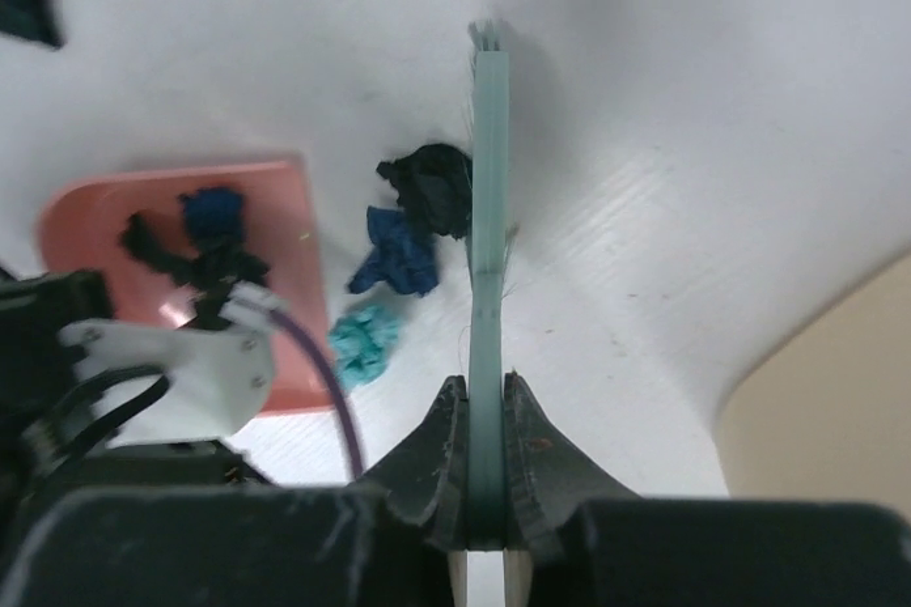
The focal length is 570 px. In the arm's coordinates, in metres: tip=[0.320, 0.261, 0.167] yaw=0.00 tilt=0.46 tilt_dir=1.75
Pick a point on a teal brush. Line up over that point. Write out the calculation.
Teal brush: pixel (487, 196)
Where the gripper would land: (517, 231)
Error right in the picture ~ 0.000 m
Error up in the picture ~ 0.051 m
Picture right, in the arm's axes = (cos(yaw), sin(yaw)) = (cos(0.00), sin(0.00)) = (1.000, 0.000)
Picture up, in the arm's axes = (-sin(yaw), cos(yaw)) = (0.000, 1.000)
Move = error right * picture right + error up * picture up = 0.000 * (1.000, 0.000) + 0.051 * (0.000, 1.000) = (0.000, 0.051) m
Goal = tip + move = (0.320, 0.261) + (0.000, 0.051) = (0.320, 0.312) m
Distance to move = sqrt(0.000**2 + 0.051**2) = 0.051 m
Lined up before moving (within 0.02 m)? 0.051 >= 0.02, so no
